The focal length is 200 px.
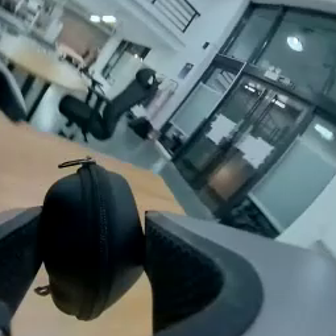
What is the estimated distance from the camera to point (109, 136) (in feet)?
5.58

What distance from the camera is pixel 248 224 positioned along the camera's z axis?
3.04 meters

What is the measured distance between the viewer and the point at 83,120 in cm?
150.5

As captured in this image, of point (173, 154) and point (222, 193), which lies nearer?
point (222, 193)

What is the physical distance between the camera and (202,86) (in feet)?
15.19

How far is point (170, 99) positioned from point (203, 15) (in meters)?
2.58

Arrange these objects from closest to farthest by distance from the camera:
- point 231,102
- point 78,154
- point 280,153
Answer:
point 78,154
point 280,153
point 231,102

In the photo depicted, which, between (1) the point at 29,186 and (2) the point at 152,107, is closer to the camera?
(1) the point at 29,186

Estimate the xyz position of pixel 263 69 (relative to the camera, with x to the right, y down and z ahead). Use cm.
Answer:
(198.8, -177.3, 366.6)

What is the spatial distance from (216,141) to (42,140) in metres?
3.83

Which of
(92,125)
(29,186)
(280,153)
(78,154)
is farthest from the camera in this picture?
(280,153)

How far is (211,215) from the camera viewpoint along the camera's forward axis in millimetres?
3769

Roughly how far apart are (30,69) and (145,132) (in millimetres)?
3629

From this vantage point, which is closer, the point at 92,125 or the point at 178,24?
the point at 92,125

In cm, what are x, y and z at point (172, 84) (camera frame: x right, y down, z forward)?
(17.8, -201.9, 476.4)

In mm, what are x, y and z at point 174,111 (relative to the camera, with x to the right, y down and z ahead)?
(198, -1341, 4796)

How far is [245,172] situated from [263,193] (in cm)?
46.7

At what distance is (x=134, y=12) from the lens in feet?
12.04

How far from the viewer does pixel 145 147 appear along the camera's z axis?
4.16 m

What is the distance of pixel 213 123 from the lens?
4216mm

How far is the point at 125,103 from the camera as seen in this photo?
1587 millimetres

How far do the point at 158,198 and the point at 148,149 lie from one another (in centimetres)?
334.2

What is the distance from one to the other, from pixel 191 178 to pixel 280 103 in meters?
2.14
